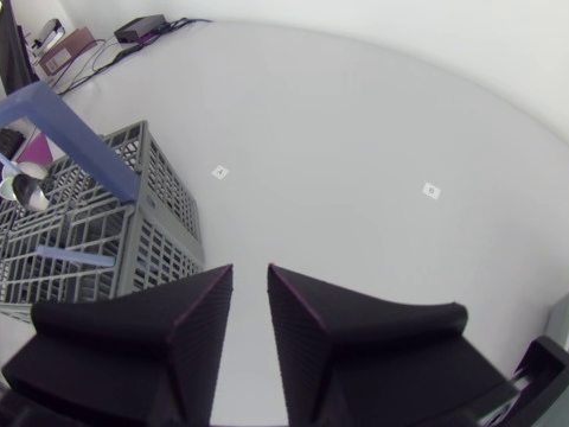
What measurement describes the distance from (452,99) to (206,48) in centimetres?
50.5

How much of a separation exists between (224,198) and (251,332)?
142 millimetres

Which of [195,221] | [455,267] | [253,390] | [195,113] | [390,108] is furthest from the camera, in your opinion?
[195,113]

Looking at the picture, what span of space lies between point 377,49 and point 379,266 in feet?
1.295

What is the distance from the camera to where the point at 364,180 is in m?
0.269

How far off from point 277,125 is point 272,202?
11.6cm

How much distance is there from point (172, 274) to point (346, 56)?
42.8 centimetres

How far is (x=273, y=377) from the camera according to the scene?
0.614 feet

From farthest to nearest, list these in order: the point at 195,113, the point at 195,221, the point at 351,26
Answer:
the point at 351,26, the point at 195,113, the point at 195,221

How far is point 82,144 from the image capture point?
0.337 ft

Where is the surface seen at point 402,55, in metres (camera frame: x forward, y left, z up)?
(0.387, -0.219, 0.274)

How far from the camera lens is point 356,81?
1.173 ft

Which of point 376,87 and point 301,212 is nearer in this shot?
point 301,212

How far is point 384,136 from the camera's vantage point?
296 millimetres

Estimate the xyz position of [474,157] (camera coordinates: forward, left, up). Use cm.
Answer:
(26.3, -23.4, 6.3)

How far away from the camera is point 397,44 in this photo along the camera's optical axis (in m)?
0.392

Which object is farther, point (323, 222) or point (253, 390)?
point (323, 222)

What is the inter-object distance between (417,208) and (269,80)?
29.4 cm

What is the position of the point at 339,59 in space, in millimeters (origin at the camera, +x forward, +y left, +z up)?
(395, -99, 255)

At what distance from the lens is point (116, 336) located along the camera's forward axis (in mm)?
35

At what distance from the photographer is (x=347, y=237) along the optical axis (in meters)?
0.241

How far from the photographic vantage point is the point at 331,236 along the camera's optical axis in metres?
0.244
